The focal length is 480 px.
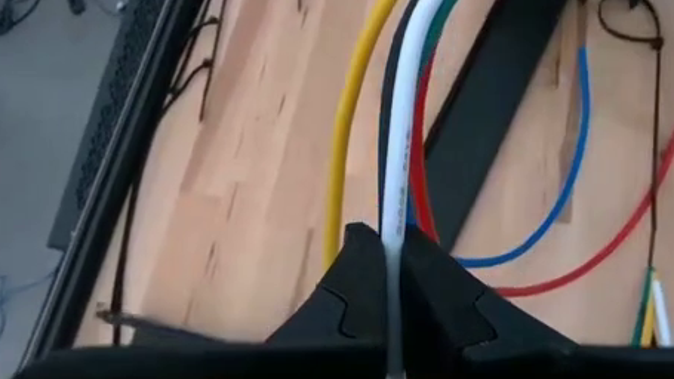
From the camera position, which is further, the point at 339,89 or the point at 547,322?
the point at 339,89

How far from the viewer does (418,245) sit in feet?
0.31

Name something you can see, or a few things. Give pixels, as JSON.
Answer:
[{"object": "white wire", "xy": [393, 219]}]

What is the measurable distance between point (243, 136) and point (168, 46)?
127 millimetres

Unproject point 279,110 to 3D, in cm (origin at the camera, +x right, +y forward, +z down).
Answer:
(-4.9, 41.0, -6.8)

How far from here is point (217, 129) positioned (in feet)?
1.39

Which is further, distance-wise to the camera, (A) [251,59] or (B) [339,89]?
(A) [251,59]

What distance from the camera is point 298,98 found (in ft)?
1.34

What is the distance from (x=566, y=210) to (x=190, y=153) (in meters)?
0.31

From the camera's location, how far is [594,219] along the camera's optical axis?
30.5 cm

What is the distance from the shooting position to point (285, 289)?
0.36m

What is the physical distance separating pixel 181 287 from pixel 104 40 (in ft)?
5.69

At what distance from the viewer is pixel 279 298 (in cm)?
35.8

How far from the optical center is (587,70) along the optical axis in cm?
33.6

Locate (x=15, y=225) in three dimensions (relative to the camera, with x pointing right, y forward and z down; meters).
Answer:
(-1.092, 1.650, 0.123)

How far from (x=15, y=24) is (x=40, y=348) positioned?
213.8 centimetres

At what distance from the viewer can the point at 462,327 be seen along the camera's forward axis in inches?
2.52

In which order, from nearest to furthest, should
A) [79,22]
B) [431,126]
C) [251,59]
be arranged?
[431,126]
[251,59]
[79,22]
